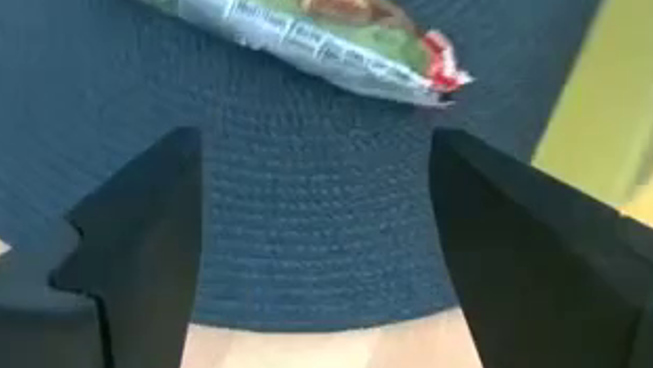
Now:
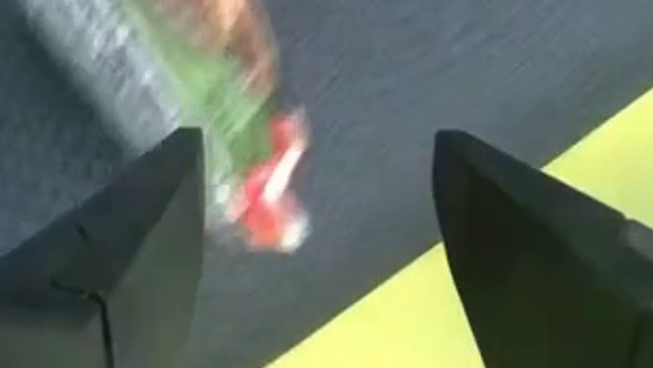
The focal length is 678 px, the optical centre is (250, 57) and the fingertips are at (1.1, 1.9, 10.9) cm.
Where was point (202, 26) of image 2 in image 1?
[354, 12]
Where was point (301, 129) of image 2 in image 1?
[443, 38]
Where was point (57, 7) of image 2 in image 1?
[289, 41]
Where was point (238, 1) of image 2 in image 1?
out of view
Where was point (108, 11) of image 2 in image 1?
[313, 29]
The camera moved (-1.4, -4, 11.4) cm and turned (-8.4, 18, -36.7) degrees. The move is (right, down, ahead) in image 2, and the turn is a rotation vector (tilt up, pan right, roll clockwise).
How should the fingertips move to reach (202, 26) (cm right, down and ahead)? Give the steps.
In image 1: (354, 12)
Lens distortion: small
Corrected for the turn = (354, 12) rotated by (8.4, -18, 36.7) degrees = (191, -77)
Shift in y = -77 - 26 = -103 px
Pixels from centre = -77 - 57 = -134 px
Depth = (focal length * move down - pixels from centre * move ahead) / shift = (678 * (-4) - (-134) * 11.4) / (-103) = (-2712 - (-1527.6)) / (-103) = -1184.4 / (-103) = 11.5 cm
Right of the camera = (x - centre x) * depth / focal length = (202 - 250) * 11.5 / 678 = -0.8 cm
Down from the camera = (y - centre y) * depth / focal length = (26 - 57) * 11.5 / 678 = -0.5 cm
From the fingertips = (right, down, depth) - fingertips = (-0.8, -0.5, 11.5) - (1.1, 1.9, 10.9) = (-1.9, -2.4, 0.6) cm
Between the fingers? no
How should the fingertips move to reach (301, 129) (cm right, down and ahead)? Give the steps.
In image 1: (443, 38)
Lens distortion: small
Corrected for the turn = (443, 38) rotated by (8.4, -18, 36.7) degrees = (244, -3)
Shift in y = -3 - 129 = -132 px
Pixels from centre = -3 - 57 = -60 px
Depth = (focal length * move down - pixels from centre * move ahead) / shift = (678 * (-4) - (-60) * 11.4) / (-132) = (-2712 - (-684)) / (-132) = -2028 / (-132) = 15.4 cm
Right of the camera = (x - centre x) * depth / focal length = (301 - 250) * 15.4 / 678 = 1.2 cm
Down from the camera = (y - centre y) * depth / focal length = (129 - 57) * 15.4 / 678 = 1.6 cm
From the fingertips = (right, down, depth) - fingertips = (1.2, 1.6, 15.4) - (1.1, 1.9, 10.9) = (0.1, -0.3, 4.5) cm
Between the fingers? no
